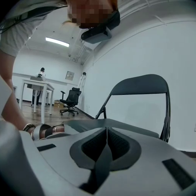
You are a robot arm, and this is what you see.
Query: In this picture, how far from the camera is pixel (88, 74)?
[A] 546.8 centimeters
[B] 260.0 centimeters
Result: B
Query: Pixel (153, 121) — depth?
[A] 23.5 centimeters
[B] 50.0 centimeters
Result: B
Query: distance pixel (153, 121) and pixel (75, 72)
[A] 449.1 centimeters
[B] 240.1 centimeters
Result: A
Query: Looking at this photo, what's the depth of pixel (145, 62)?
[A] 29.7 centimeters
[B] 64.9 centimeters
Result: B
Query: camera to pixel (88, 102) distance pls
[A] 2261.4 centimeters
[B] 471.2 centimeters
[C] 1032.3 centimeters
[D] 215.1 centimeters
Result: D
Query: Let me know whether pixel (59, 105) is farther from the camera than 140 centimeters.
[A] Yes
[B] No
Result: A
